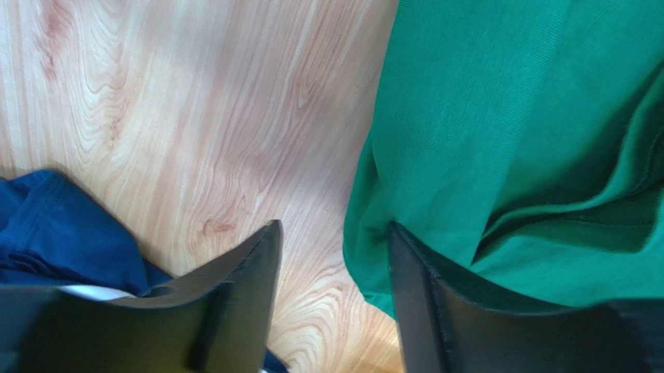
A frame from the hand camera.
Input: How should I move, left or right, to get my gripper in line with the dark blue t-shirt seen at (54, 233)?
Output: Left
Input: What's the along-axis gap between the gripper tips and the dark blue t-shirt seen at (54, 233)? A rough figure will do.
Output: 0.02 m
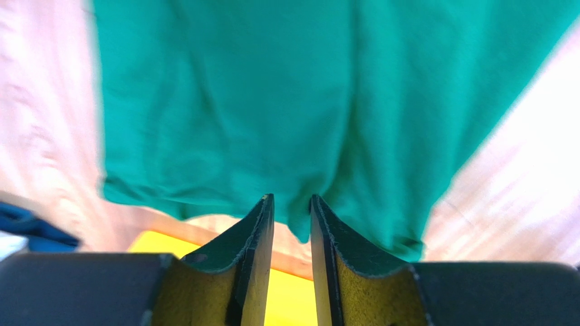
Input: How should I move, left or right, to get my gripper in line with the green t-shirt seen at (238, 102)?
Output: Left
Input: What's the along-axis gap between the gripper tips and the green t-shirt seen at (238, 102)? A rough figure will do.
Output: 0.04 m
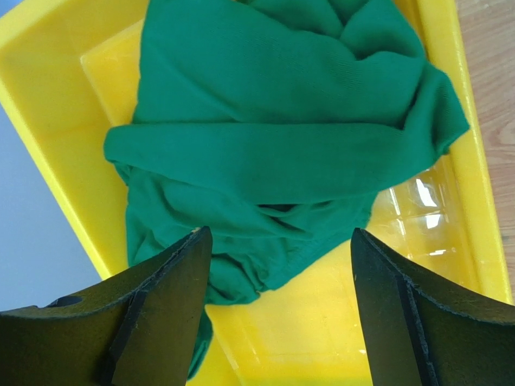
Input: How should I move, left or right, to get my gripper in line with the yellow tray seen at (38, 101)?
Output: Left
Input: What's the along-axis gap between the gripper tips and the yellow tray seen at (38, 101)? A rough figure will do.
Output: 0.10 m
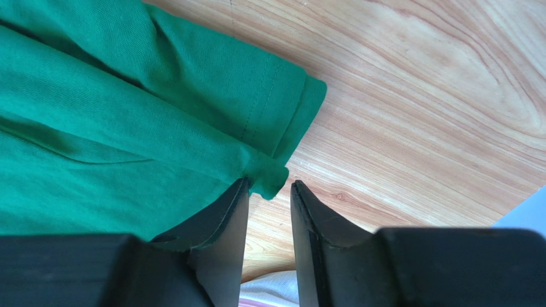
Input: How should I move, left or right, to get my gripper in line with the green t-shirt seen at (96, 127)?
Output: Left
